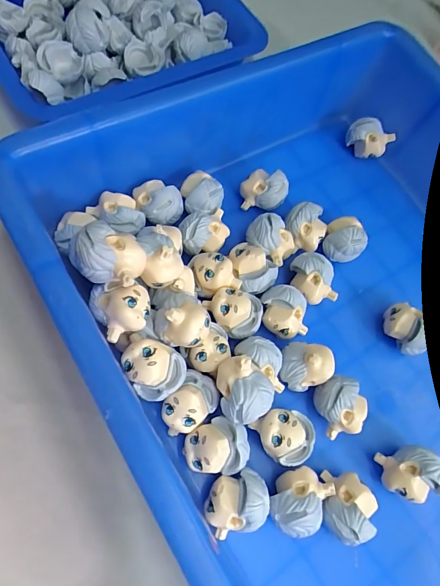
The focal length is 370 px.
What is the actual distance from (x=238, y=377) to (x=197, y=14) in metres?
0.269

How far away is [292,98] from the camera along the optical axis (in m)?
0.226

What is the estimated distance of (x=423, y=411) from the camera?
0.201 m

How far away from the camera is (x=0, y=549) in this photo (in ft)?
0.510

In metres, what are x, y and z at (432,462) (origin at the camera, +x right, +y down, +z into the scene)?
(0.096, 0.077, 0.168)

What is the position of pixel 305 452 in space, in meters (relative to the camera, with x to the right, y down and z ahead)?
(0.039, 0.073, 0.171)

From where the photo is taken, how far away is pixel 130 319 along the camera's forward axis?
15.1 cm

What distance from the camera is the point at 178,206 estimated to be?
204 millimetres

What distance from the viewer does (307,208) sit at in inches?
8.23

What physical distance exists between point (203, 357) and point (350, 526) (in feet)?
0.306

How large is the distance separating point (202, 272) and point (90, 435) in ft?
0.306

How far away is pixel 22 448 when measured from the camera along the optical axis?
16.9cm

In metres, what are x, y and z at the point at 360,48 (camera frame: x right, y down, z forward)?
(0.082, -0.143, 0.217)

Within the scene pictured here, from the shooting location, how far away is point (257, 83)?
198mm

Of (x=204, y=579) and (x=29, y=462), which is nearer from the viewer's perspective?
(x=204, y=579)

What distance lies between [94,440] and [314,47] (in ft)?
0.771

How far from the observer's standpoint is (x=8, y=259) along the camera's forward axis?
0.647ft

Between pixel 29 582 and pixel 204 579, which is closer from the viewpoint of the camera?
pixel 204 579

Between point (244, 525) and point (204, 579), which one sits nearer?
point (204, 579)

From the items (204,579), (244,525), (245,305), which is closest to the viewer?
(204,579)

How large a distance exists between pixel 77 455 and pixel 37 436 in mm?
21

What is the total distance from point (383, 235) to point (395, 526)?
0.163m

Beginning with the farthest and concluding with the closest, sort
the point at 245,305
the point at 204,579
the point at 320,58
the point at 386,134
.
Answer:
1. the point at 386,134
2. the point at 320,58
3. the point at 245,305
4. the point at 204,579
